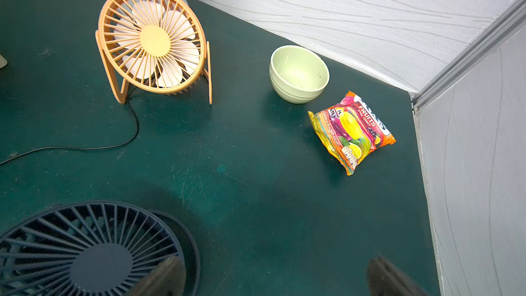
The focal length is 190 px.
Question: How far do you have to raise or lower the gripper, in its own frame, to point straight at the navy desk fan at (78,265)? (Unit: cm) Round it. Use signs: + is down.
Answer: 4

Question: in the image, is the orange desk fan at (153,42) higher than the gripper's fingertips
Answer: yes

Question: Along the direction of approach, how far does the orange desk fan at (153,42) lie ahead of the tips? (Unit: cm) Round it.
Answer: 25

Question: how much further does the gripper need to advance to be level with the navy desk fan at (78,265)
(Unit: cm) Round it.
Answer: 3

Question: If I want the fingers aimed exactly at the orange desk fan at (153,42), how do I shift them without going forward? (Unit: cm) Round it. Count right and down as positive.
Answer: -17, -10

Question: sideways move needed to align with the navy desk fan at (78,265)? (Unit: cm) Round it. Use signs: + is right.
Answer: -15

